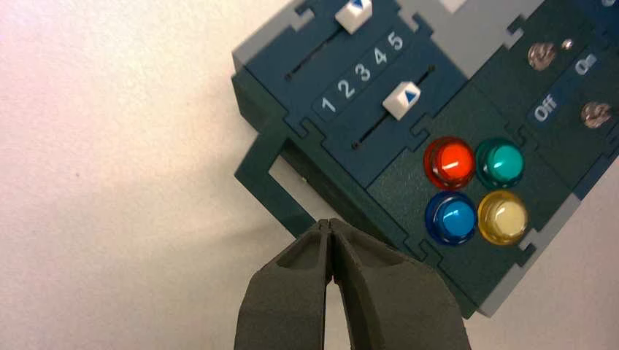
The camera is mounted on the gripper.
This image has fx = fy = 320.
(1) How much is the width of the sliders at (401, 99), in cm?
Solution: 1.4 cm
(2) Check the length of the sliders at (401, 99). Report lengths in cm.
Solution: 2.1 cm
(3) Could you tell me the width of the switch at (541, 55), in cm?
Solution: 1.9 cm
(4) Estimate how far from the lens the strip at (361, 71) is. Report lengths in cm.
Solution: 19.1 cm
